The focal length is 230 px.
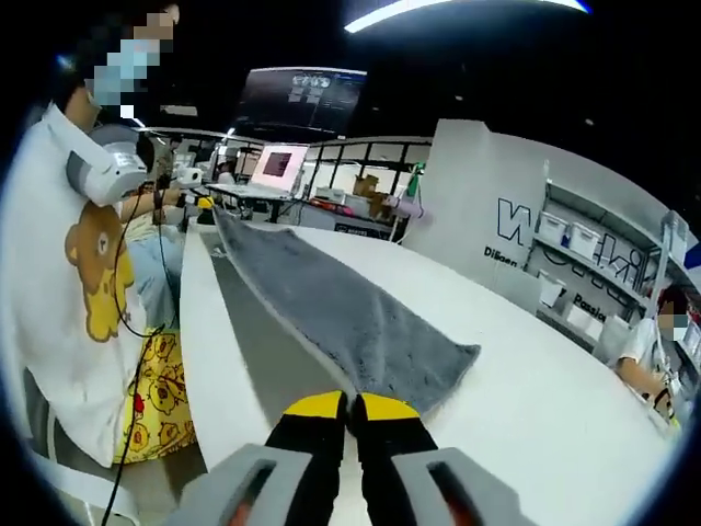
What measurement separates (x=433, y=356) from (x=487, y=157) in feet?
7.86

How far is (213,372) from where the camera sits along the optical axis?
153 millimetres

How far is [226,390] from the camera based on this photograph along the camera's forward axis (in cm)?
14.2

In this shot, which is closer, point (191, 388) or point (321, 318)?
point (191, 388)

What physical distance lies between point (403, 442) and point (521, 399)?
0.731ft

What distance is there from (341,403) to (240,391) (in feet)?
0.32

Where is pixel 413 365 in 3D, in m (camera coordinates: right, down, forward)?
(0.058, 0.080, 0.203)

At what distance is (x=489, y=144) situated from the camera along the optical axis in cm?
175.6

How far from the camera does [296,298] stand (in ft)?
0.84

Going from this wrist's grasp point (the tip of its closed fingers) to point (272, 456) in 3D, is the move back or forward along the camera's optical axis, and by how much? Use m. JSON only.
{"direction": "back", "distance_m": 0.076}

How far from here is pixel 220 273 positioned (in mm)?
294

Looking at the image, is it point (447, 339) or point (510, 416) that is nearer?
point (510, 416)

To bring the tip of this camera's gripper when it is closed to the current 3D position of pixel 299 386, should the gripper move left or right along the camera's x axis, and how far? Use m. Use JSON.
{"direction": "left", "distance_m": 0.051}

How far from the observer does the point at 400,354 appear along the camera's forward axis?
0.21m

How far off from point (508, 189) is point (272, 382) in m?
2.30

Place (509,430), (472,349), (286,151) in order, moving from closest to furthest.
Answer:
(509,430), (472,349), (286,151)

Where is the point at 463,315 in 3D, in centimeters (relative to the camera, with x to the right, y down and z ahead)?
(18.9, 5.8, 35.6)

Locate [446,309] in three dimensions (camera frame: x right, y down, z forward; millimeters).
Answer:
(156, 48, 360)

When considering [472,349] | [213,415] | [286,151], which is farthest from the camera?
[286,151]

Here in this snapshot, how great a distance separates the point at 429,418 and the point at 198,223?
66.7 centimetres

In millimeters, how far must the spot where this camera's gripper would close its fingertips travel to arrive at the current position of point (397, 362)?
82

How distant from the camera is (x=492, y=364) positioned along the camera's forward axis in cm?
23.3

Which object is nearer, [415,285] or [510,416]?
[510,416]

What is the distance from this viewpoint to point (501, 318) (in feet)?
1.24

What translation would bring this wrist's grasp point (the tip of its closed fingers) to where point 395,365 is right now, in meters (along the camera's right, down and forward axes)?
(0.028, 0.021, 0.069)

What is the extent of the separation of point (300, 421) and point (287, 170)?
36.07 inches

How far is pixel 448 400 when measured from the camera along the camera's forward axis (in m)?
0.17
